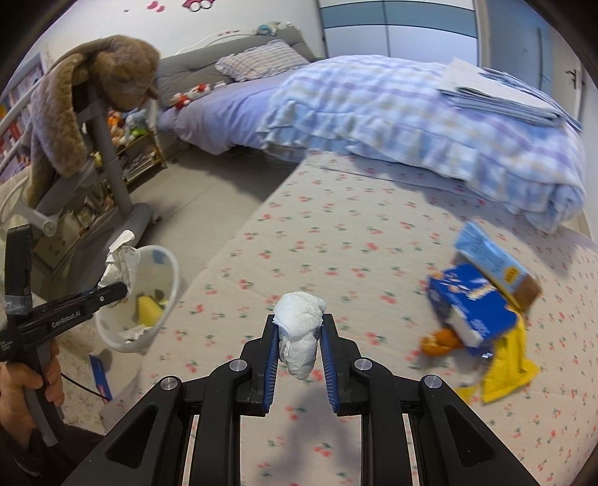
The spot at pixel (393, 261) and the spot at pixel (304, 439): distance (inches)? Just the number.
8.1
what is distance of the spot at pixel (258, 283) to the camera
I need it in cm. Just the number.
25.8
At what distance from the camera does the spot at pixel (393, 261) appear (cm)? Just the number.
24.8
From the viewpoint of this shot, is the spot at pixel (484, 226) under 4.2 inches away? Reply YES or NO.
NO.
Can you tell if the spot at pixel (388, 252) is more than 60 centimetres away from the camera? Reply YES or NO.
NO.
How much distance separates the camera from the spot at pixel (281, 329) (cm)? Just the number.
10.7
